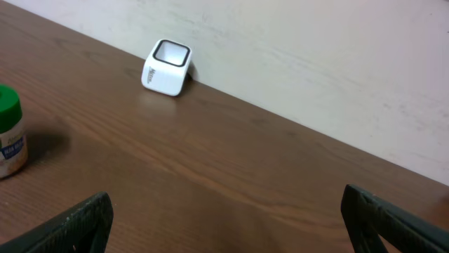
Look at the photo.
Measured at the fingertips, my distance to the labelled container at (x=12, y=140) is 25.7 centimeters.
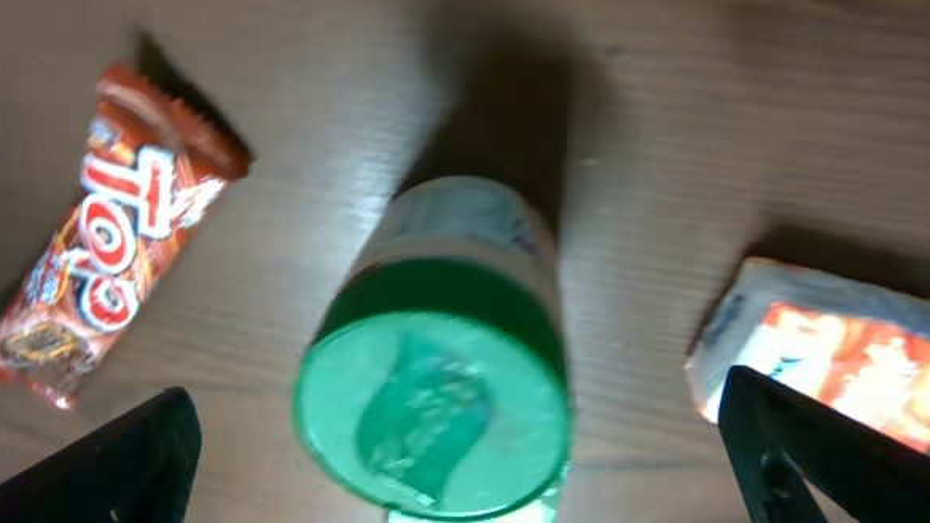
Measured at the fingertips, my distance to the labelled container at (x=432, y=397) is 2.1 centimeters.
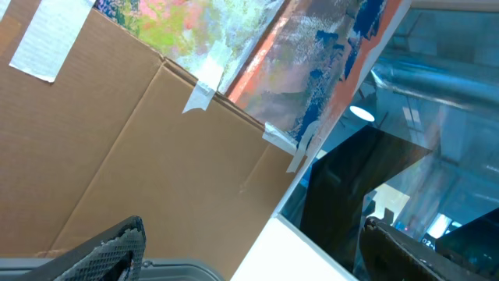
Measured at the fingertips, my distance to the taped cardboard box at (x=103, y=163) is 44.9 centimeters.
